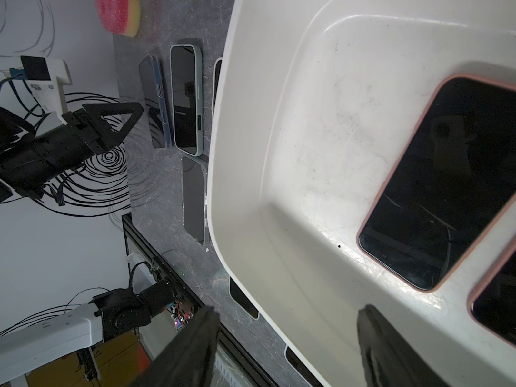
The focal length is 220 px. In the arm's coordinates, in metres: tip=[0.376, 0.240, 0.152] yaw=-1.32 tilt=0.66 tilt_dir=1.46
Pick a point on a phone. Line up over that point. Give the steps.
Phone: at (185, 54)
Spot straight below the gripper: (373, 223)
Gap right in the image ≈ -0.285 m
Gap up in the image ≈ 0.178 m
Image right, in the arm's axes = (cos(yaw), sin(yaw)) = (cos(-1.32), sin(-1.32)) = (0.248, -0.969)
Image up, in the arm's axes = (-sin(yaw), cos(yaw)) = (0.969, 0.248)
Move = gap right × image right + gap up × image up = -0.285 × (0.248, -0.969) + 0.178 × (0.969, 0.248) = (0.102, 0.320) m
New position = tip + move = (0.376, 0.240) + (0.102, 0.320) = (0.478, 0.560) m
Distance to move = √(0.102² + 0.320²) = 0.336 m
Lined up already (within 0.02 m)? 0.336 ≥ 0.02, so no
